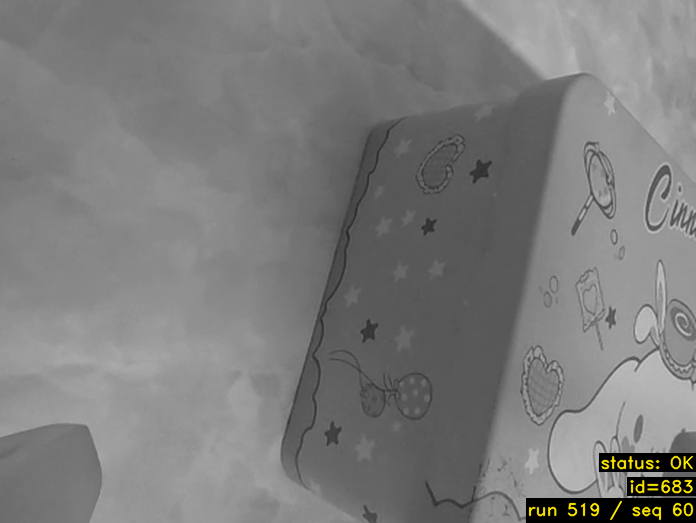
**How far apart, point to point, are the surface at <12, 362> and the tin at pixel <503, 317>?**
11.0 centimeters

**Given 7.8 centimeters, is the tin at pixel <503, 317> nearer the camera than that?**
Nope

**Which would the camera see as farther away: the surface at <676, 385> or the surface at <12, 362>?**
The surface at <676, 385>

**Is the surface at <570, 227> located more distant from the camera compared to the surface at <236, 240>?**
Nope

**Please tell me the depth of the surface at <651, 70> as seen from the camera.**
32.6 centimeters

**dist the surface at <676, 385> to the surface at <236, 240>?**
14.7 centimeters

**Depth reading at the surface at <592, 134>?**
14.0 centimeters

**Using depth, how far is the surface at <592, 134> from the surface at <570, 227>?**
2.5 centimeters

